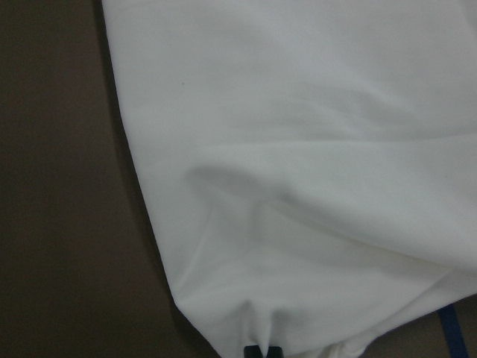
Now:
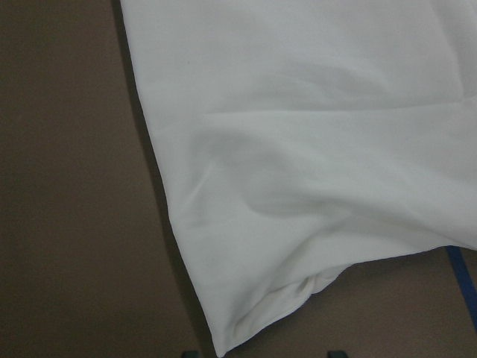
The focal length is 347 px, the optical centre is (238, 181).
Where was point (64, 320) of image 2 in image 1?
out of view
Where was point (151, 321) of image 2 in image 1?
out of view
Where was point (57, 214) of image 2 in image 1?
out of view
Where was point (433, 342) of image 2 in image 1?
out of view
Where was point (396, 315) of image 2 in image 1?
out of view
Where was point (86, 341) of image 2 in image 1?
out of view
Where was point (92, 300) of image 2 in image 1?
out of view
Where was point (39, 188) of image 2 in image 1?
out of view
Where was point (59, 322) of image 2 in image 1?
out of view
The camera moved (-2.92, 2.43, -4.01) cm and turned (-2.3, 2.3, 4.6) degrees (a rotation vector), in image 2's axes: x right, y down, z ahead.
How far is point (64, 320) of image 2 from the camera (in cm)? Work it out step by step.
Same point in image 1: out of view, so can't triangulate
Estimated depth ≈ 19.4 cm
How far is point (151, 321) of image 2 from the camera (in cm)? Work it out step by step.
Same point in image 1: out of view, so can't triangulate
Estimated depth ≈ 19.9 cm
